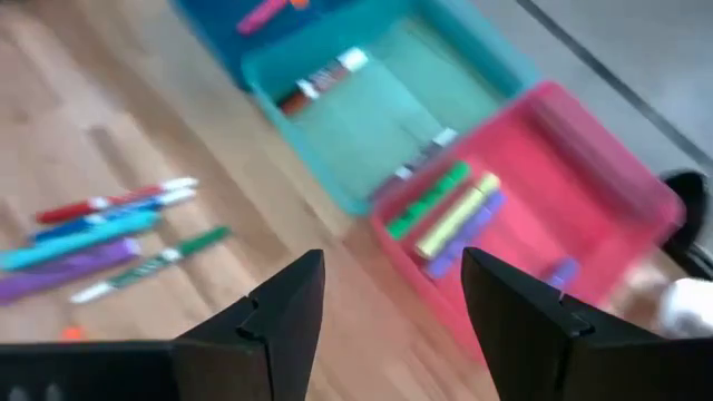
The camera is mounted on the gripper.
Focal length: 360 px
Between the pink bin at column 591, row 211 and the green marker at column 189, row 246, which sits closer to the robot's fingertips? Format: JSON
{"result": "green marker"}

Getting the red-labelled marker at column 97, row 204 to the pink bin at column 591, row 211 means moving it which way on screen, right or left? Format: JSON
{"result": "right"}

